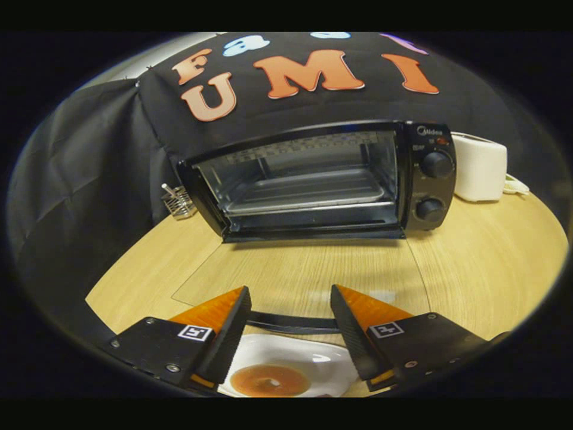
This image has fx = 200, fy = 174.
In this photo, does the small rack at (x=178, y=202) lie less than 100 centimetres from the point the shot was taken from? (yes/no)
Yes
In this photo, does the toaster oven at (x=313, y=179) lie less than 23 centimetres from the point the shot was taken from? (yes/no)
No
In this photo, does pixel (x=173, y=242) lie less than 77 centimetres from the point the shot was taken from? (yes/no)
Yes
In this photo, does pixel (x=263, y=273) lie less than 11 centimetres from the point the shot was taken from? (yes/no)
No
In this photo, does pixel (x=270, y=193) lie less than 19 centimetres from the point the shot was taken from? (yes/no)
No
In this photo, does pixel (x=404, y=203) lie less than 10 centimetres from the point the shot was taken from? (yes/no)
No
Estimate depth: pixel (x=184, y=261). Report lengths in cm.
36.4 centimetres
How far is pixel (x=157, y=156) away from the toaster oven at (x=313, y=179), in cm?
99.4 centimetres
